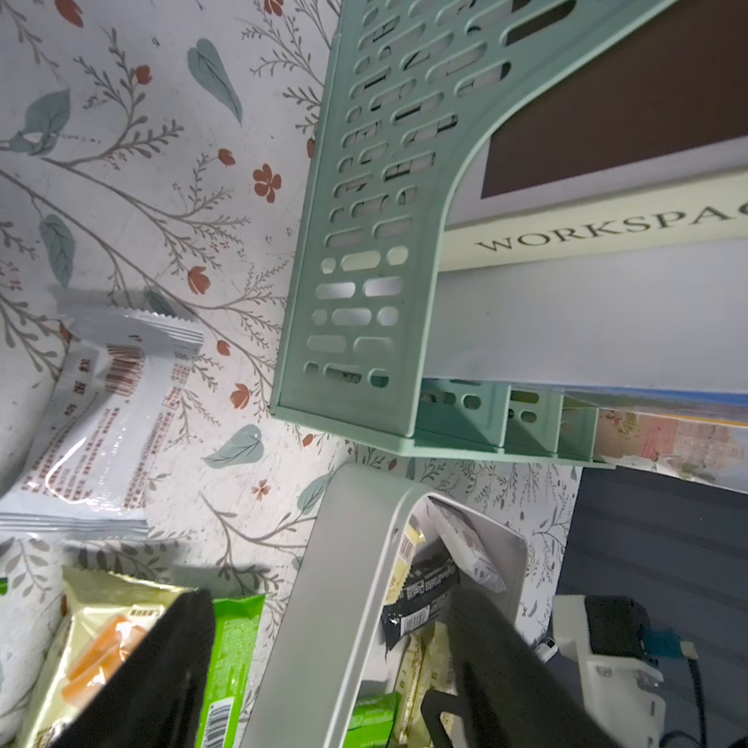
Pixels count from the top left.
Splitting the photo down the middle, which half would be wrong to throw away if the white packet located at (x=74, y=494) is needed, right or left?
Left.
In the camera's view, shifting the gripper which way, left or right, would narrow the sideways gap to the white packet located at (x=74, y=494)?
Left.
